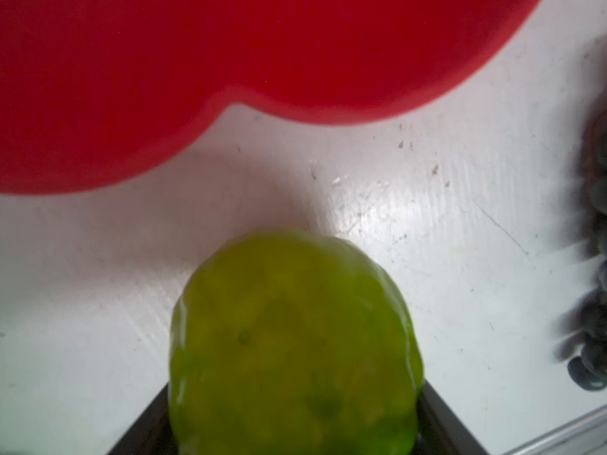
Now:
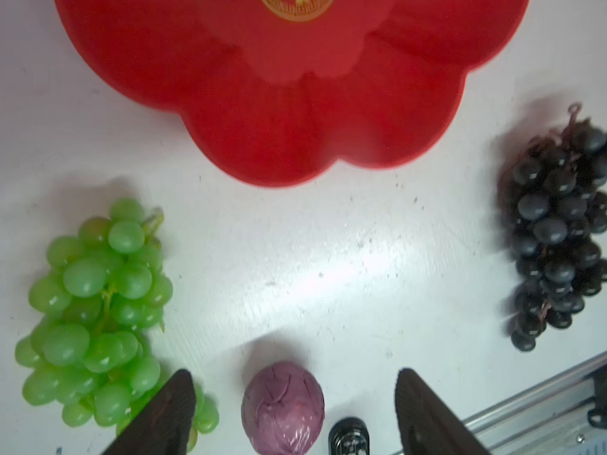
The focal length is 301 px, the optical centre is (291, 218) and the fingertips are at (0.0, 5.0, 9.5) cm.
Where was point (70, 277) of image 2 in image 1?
out of view
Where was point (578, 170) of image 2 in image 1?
out of view
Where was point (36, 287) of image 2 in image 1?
out of view
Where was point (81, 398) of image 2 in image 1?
out of view
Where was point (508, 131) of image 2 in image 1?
out of view
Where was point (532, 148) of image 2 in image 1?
out of view
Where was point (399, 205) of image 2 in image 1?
[405, 177]
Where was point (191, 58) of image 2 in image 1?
out of view
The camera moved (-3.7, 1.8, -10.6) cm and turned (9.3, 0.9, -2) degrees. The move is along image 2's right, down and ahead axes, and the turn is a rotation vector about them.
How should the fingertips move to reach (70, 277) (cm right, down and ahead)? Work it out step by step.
Same point in image 1: out of view, so can't triangulate
Estimated depth ≈ 14.6 cm
Right of the camera ≈ -10.8 cm
Down from the camera ≈ 2.7 cm
From the fingertips = (right, down, depth) - fingertips = (-10.8, 2.7, 14.6) - (0.0, 5.0, 9.5) = (-10.8, -2.3, 5.1) cm
Would the fingertips close on that exact spot? no
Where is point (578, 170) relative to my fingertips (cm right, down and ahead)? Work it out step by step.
Same point in image 1: out of view, so can't triangulate
Estimated depth ≈ 21.4 cm
Right of the camera ≈ 20.5 cm
Down from the camera ≈ -3.2 cm
From the fingertips = (right, down, depth) - fingertips = (20.5, -3.2, 21.4) - (0.0, 5.0, 9.5) = (20.5, -8.2, 11.9) cm
Would the fingertips close on that exact spot? no
